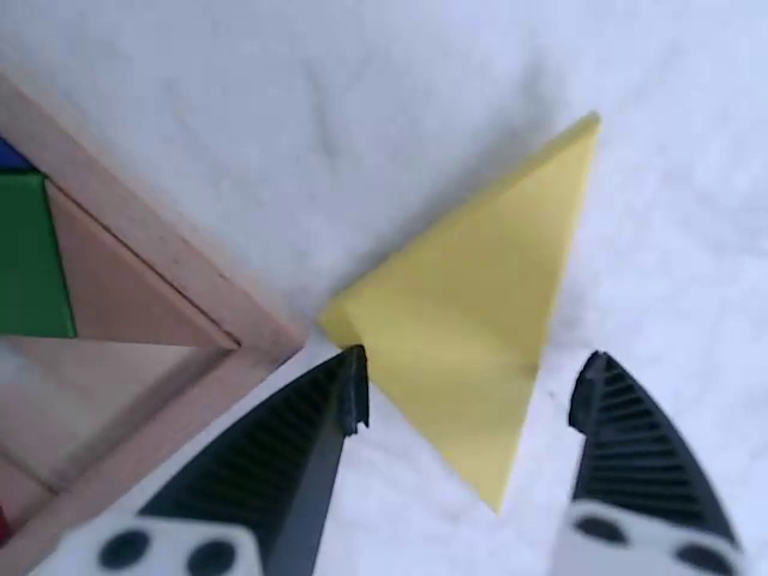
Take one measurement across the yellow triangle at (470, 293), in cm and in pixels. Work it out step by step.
Actual size ~ 4.2 cm
Edges: (375, 268), (553, 316)
Apparent size = sqrt((553 - 375)**2 + (316 - 268)**2) = 184 px
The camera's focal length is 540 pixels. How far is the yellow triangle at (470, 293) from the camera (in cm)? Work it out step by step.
Depth = focal length * actual size / apparent size = 540 * 4.2 / 184 = 12.3 cm
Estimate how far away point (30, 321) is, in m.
0.128
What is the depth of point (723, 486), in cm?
14.3
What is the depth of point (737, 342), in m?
0.125
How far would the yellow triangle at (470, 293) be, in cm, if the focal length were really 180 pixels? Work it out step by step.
Depth = focal length * actual size / apparent size = 180 * 4.2 / 184 = 4.1 cm
